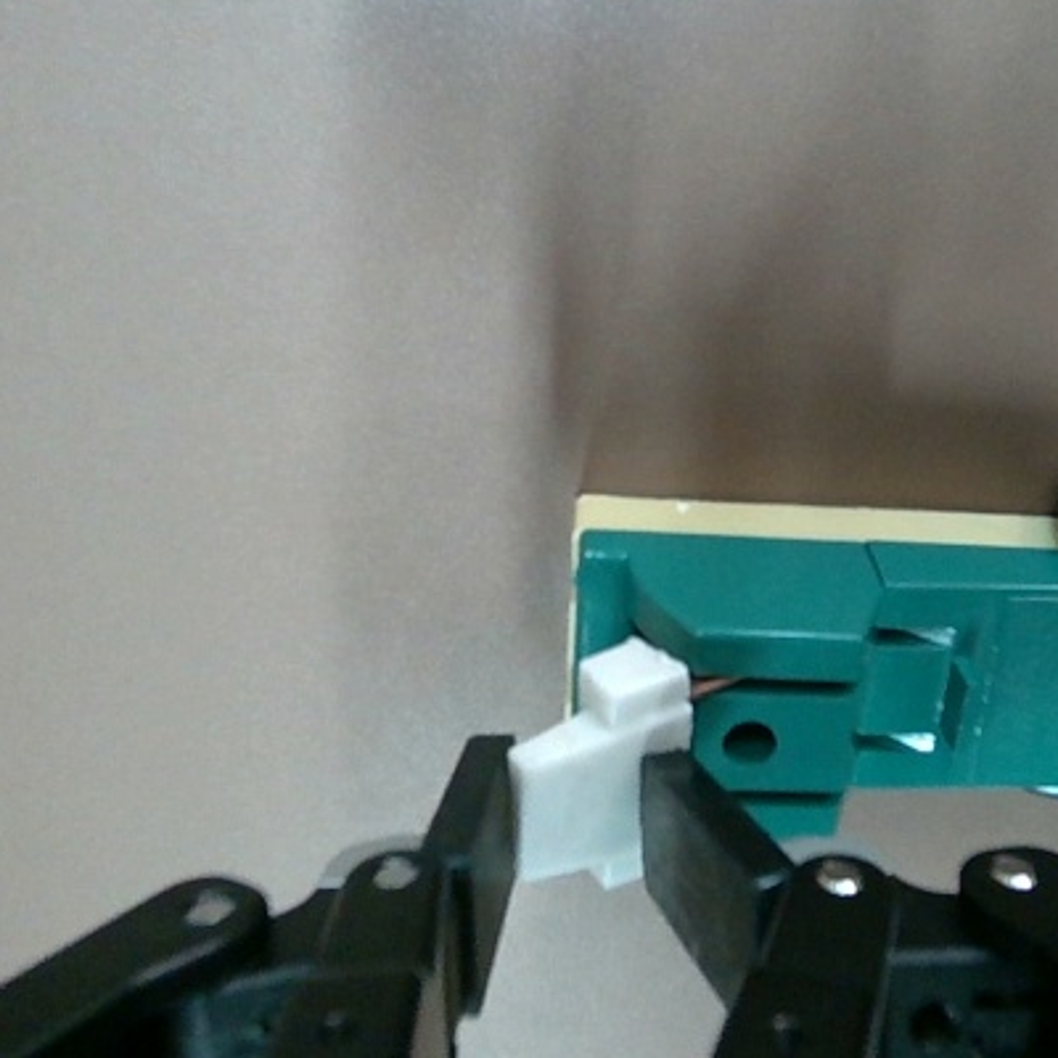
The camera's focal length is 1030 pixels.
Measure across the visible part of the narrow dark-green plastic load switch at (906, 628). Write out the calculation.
True span: about 5.1 cm
Edges: (899, 787), (912, 515)
Apparent span = sqrt((912 - 899)^2 + (787 - 515)^2) = 272 px
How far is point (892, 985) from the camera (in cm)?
10.0
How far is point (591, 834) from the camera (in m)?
0.15
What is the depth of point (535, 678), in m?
0.22
